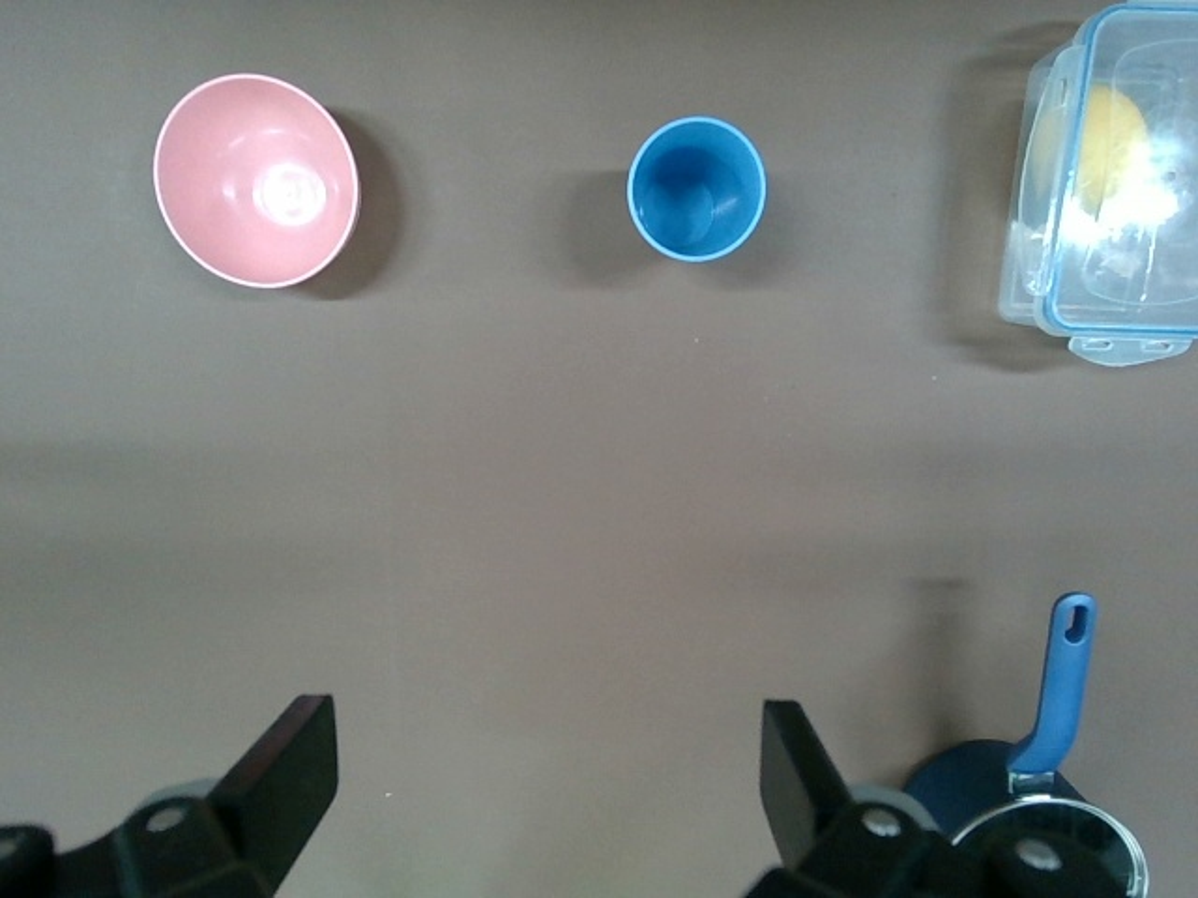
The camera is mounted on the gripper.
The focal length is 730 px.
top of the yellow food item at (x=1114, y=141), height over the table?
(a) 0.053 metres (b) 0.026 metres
a
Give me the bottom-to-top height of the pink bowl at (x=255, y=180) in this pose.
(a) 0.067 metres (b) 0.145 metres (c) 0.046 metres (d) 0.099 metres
c
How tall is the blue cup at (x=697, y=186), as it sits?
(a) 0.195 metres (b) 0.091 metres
b
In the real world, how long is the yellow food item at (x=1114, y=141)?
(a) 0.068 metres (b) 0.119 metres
a
